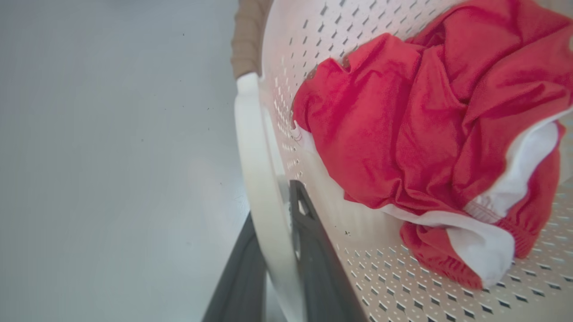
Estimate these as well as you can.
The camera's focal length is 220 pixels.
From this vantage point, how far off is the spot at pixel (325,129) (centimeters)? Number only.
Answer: 20.2
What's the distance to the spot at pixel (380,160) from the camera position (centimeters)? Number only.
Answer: 20.0
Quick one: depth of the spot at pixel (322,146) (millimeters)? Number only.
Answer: 206
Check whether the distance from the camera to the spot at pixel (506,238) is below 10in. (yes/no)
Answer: Yes.
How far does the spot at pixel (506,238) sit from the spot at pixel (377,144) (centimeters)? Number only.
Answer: 11.5
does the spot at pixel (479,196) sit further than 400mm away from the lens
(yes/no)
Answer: No.
